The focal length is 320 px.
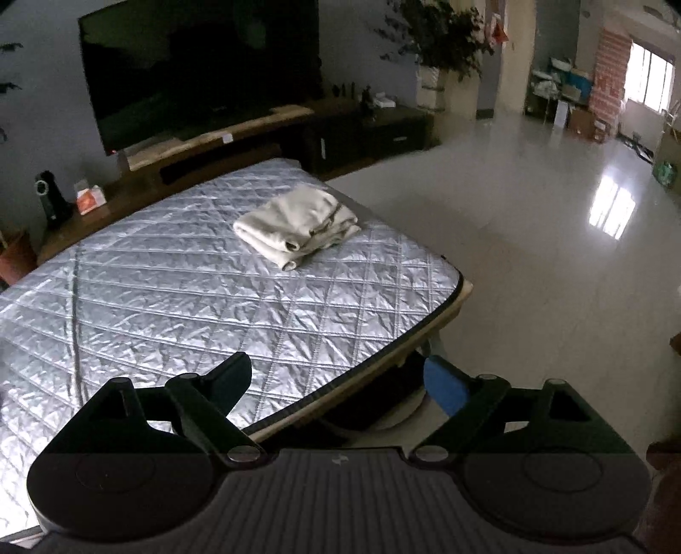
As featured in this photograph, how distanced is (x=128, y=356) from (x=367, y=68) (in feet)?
7.483

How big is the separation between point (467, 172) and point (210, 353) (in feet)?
6.056

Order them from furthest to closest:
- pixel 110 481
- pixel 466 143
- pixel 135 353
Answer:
pixel 466 143, pixel 135 353, pixel 110 481

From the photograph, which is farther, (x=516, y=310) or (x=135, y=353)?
(x=516, y=310)

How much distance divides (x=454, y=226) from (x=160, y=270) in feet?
4.017

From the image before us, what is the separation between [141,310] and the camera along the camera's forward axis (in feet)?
1.418

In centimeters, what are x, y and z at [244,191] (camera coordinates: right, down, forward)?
(-23.3, -23.1, 70.3)

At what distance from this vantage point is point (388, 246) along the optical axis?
20.76 inches

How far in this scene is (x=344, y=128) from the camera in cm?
154.0

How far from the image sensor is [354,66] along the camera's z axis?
69.81 inches

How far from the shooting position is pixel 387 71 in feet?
6.445

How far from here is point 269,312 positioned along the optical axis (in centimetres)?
42.8

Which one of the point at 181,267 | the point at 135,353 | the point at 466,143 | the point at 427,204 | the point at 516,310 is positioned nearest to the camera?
the point at 135,353

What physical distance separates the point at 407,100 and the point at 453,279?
2372 mm

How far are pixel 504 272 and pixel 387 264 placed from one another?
2.886 ft

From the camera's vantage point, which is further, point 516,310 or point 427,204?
point 427,204

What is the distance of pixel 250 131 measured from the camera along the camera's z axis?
45.79 inches

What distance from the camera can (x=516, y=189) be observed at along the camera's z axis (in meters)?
1.657

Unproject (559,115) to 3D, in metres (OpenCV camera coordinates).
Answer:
(3.001, -2.378, 3.073)

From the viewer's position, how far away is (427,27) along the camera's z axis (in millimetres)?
1710

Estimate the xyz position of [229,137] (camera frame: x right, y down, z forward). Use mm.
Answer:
(-455, -612, 1121)

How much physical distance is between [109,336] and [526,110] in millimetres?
4707

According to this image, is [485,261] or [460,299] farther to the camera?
[485,261]
